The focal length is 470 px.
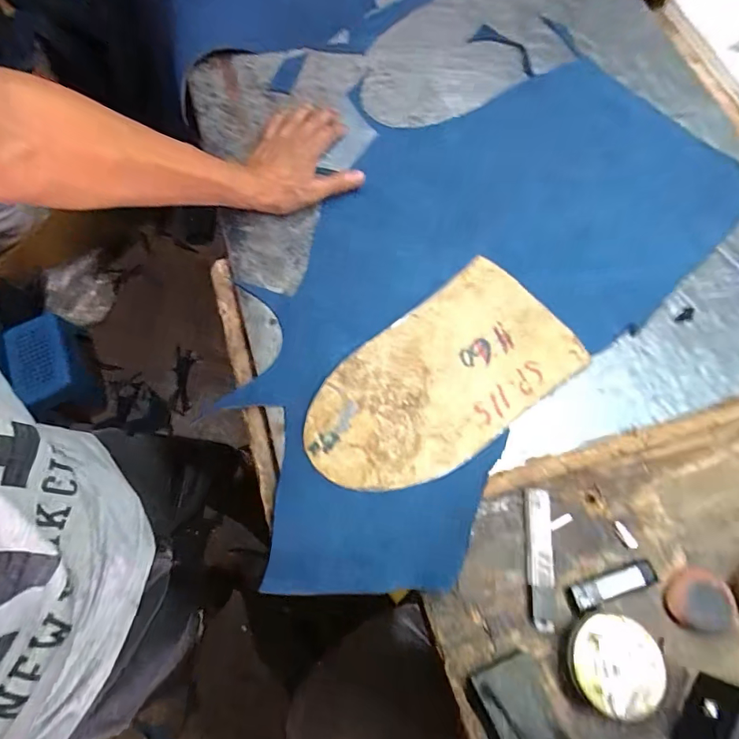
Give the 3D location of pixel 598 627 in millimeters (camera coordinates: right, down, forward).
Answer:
(189, 215, 400)

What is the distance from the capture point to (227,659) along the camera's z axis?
1151 millimetres

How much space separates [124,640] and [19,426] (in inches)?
9.98

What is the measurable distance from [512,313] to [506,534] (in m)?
0.216

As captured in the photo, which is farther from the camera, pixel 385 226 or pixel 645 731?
pixel 385 226

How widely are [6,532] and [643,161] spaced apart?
704mm

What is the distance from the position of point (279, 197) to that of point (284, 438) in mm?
259

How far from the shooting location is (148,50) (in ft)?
5.014

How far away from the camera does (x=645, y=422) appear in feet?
1.528

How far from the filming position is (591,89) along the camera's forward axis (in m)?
0.610

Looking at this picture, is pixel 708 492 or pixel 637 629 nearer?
pixel 637 629

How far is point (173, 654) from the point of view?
558 millimetres

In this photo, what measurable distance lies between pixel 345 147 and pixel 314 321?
0.735 feet

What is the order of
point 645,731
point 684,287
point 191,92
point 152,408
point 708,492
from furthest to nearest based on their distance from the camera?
point 152,408
point 191,92
point 684,287
point 708,492
point 645,731

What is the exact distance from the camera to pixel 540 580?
16.77 inches

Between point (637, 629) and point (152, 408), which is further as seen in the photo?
point (152, 408)

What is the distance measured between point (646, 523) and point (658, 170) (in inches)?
15.58

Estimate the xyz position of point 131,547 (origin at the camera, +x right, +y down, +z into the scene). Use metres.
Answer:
(-0.237, 0.177, 0.449)

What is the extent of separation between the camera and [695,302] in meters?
0.517

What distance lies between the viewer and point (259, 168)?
49.3 centimetres

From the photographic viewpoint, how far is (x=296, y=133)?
1.761ft

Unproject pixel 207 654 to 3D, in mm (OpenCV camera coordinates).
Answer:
(-414, 726, 1155)

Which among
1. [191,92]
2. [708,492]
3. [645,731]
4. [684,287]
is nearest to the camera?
[645,731]
